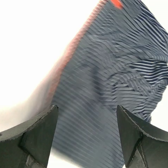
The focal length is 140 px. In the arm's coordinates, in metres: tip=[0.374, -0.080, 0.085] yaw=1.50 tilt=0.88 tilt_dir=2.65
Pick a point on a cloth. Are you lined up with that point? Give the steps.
Cloth: pixel (121, 70)
Spot straight below the gripper: (68, 97)
Error right in the picture ≈ 0.103 m
Error up in the picture ≈ 0.046 m
Picture right, in the arm's axes = (cos(yaw), sin(yaw)) = (cos(1.50), sin(1.50)) = (0.071, 0.997)
Picture up, in the arm's axes = (-sin(yaw), cos(yaw)) = (-0.997, 0.071)
Move = error right × picture right + error up × picture up = 0.103 × (0.071, 0.997) + 0.046 × (-0.997, 0.071) = (-0.039, 0.106) m
Target = tip + move = (0.374, -0.080) + (-0.039, 0.106) = (0.335, 0.026) m
Distance to move = √((-0.039)² + 0.106²) = 0.113 m
Lined up (within 0.02 m)? 0.113 ≥ 0.02, so no
